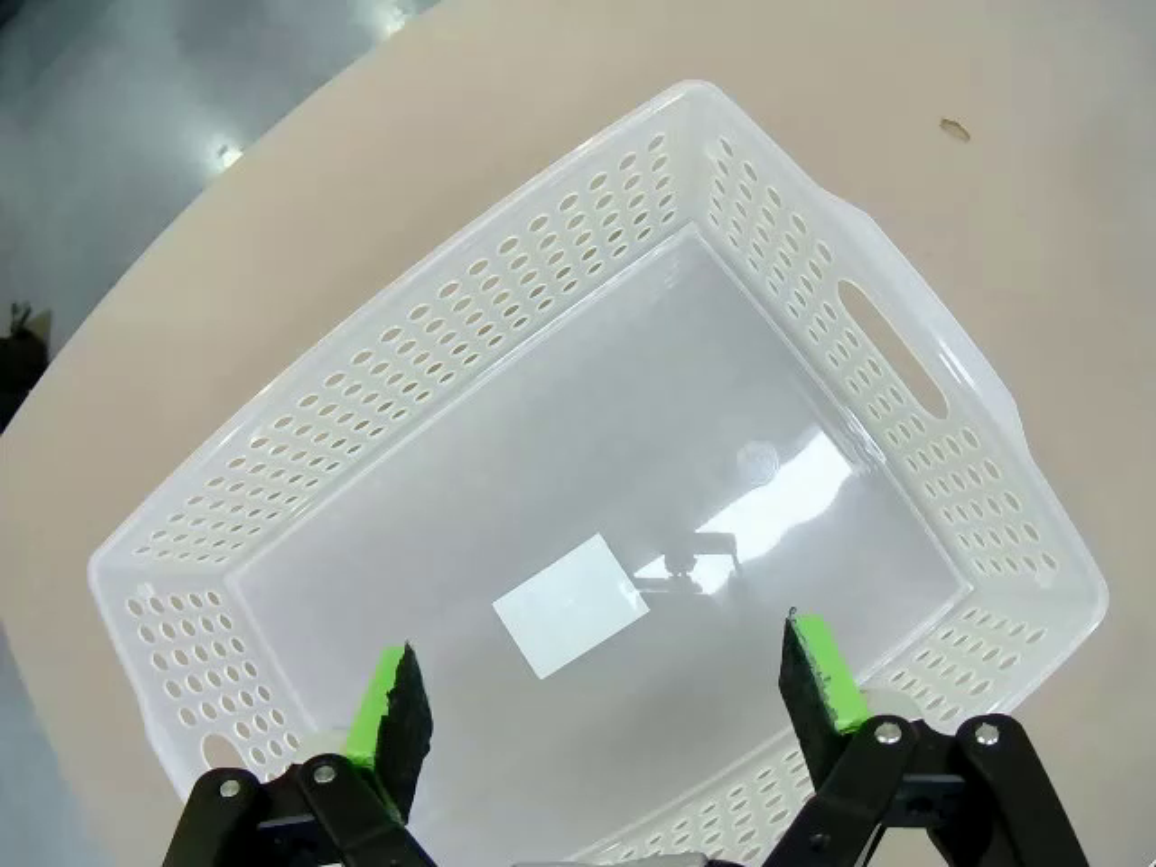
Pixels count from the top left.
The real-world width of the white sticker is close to 1.4 in.
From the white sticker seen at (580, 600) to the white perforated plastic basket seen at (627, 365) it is 3.6 in.
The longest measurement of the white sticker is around 2.0 in.
